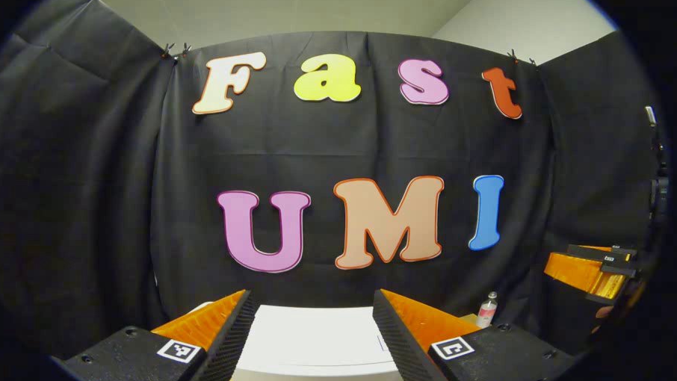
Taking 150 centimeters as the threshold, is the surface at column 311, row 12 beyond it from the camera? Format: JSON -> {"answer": false}
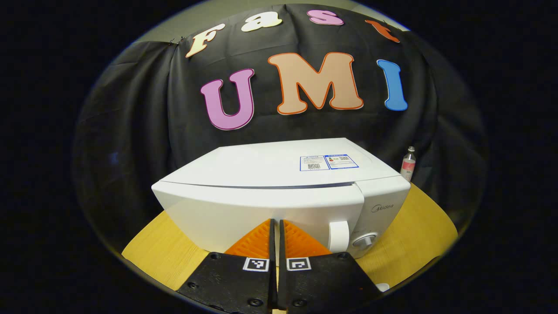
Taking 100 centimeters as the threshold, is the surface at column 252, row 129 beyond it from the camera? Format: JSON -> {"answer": false}
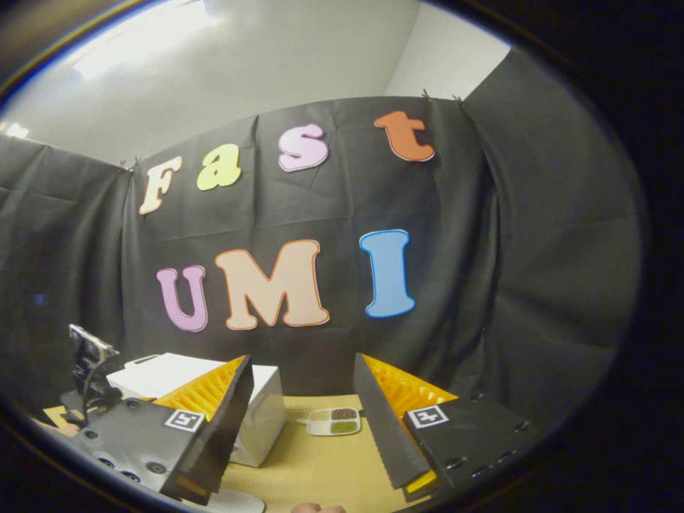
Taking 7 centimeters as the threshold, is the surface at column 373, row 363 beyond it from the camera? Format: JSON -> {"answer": true}
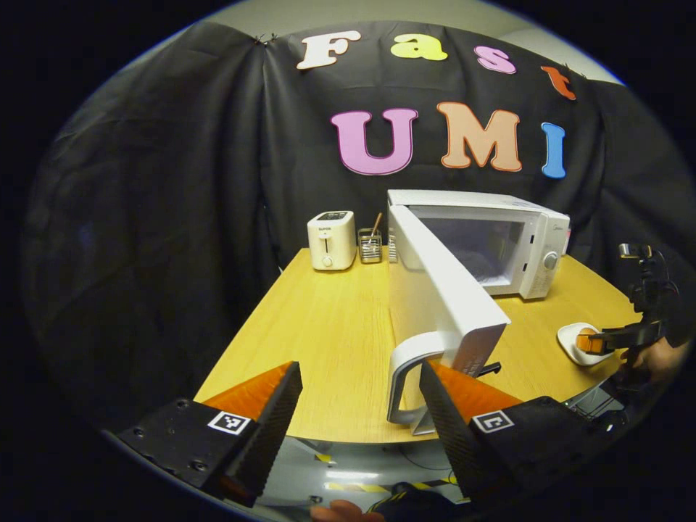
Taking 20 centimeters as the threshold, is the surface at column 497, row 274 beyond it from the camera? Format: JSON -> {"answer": true}
